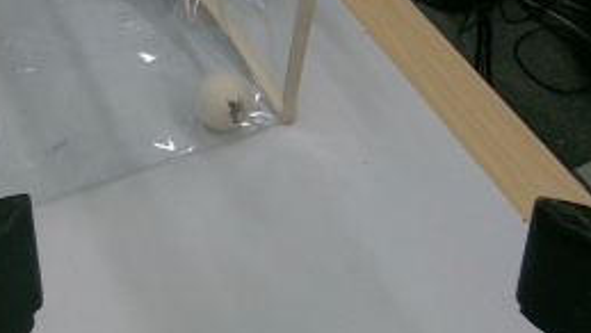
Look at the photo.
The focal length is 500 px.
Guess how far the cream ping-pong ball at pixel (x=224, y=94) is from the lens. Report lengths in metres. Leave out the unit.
0.336
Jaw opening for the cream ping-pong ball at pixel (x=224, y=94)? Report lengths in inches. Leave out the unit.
1.5
